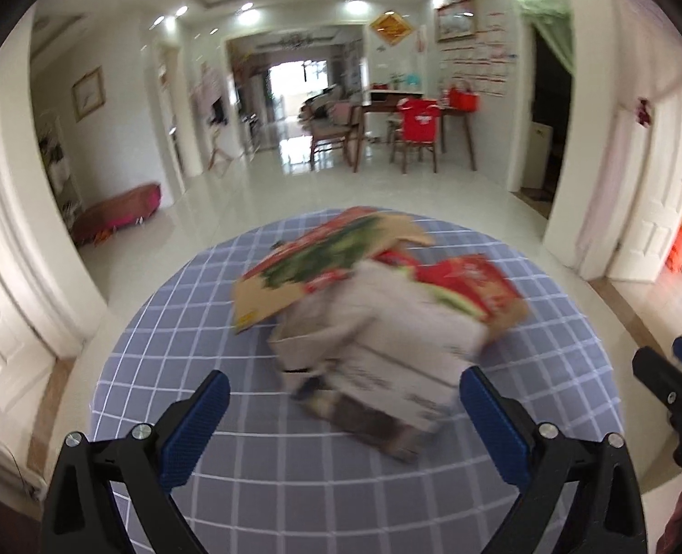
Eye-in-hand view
3D distance between pixel (175, 190) and pixel (343, 141)	6.5 feet
pixel (364, 162) observed depth	10.1 feet
shallower of pixel (118, 298) and pixel (175, 190)	pixel (118, 298)
